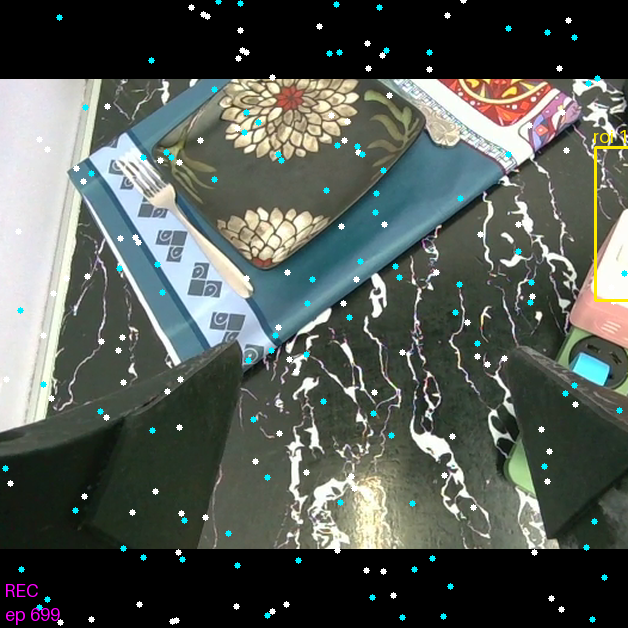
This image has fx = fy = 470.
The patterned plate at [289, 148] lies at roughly 42 cm from the camera.
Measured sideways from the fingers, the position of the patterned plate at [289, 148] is 8 cm to the left.
